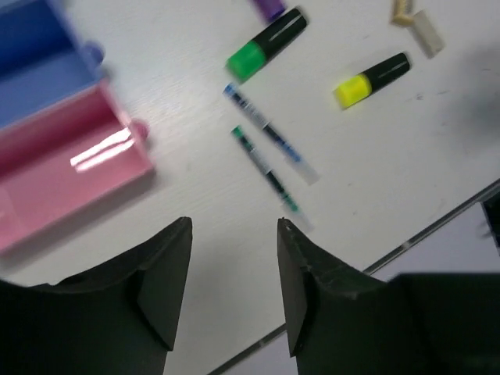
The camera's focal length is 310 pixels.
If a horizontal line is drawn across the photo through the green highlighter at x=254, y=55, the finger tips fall below it.
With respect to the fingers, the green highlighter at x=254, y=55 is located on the right.
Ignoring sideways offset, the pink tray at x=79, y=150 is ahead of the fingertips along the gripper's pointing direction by 130 mm.
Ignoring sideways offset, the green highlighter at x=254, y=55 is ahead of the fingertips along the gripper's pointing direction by 224 mm.
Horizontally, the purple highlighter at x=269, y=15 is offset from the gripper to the right.
